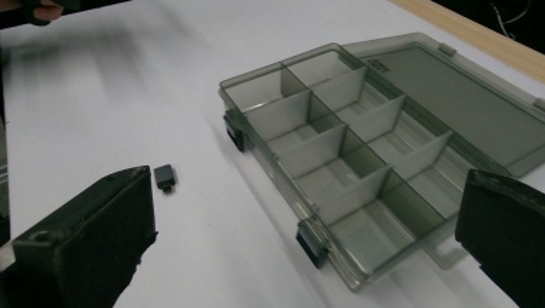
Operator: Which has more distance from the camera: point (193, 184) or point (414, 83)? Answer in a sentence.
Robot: For point (414, 83) versus point (193, 184), the deeper object is point (414, 83).
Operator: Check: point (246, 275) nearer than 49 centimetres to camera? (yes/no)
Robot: Yes
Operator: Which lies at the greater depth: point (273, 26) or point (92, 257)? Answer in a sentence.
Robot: Of point (273, 26) and point (92, 257), the camera is farther from point (273, 26).
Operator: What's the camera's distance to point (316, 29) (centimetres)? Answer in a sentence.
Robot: From the lens, point (316, 29) is about 41.0 centimetres away.
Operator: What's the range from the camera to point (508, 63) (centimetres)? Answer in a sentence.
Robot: Relative to the camera, point (508, 63) sits at a depth of 35.3 centimetres.
